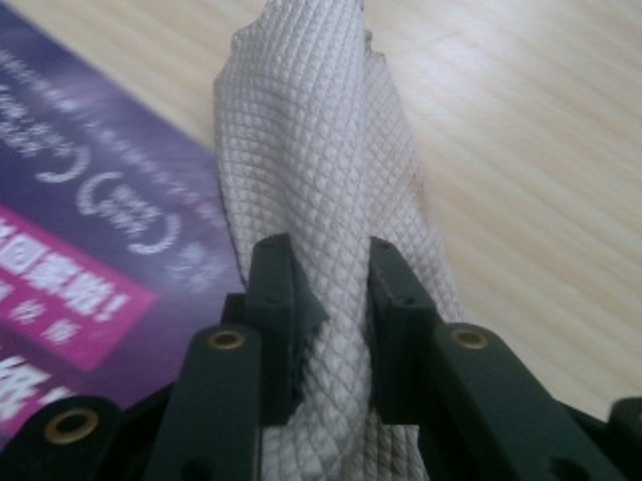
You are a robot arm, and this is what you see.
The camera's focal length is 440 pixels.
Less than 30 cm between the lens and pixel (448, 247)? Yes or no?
Yes
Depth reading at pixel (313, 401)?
7.7 cm
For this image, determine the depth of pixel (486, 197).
15.3 cm
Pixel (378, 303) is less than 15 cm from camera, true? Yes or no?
Yes
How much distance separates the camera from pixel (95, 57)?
14.2 cm
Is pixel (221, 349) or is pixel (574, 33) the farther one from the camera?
Pixel (574, 33)
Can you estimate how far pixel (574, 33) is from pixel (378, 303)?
18.2 cm
